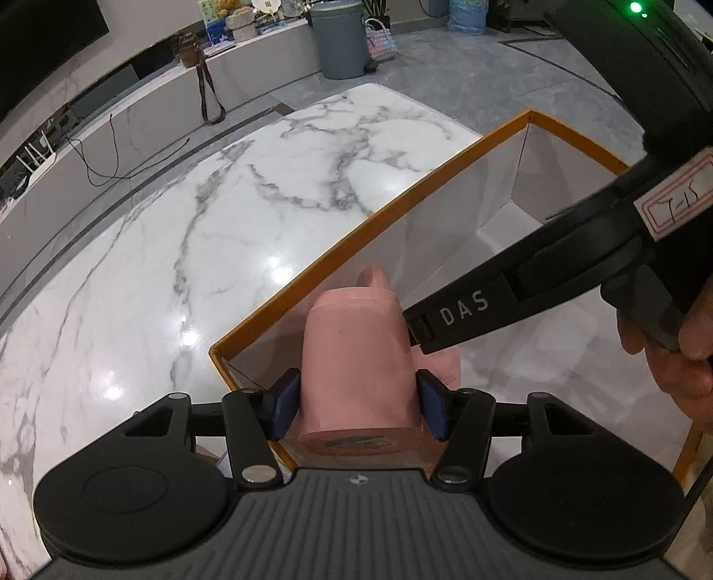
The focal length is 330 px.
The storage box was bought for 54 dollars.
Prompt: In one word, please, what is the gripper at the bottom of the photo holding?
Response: Mug

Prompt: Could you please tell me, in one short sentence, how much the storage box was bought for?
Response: The storage box was bought for 54 dollars.

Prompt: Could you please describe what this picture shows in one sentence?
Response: A black gripper holds a pink mug over an open white box with an orange-brown rim on a white marble-patterned table, while a hand holds another black device marked "DAS" at the right.

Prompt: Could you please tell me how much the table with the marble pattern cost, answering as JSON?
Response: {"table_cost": null, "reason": "The cost cannot be determined from the photo."}

Prompt: Need to know how much deeper the woven bag @ [381, 40] is than the orange-rimmed white box @ [372, 221]. No need to be exact.
Response: Roughly 1186 millimetres.

Prompt: Which one is closer to the lens, the point @ [338, 40] or the white marble table @ [222, 214], in this image?
Response: The white marble table is nearer.

Prompt: Length of the straight line joining the orange-rimmed white box @ [372, 221] and the white marble table @ [222, 214]? No need to be exact.
Response: Looks like 262 millimetres.

Prompt: What distance separates point [420, 157] from the woven bag @ [381, 40]? No need to be exact.
Response: 1535 millimetres

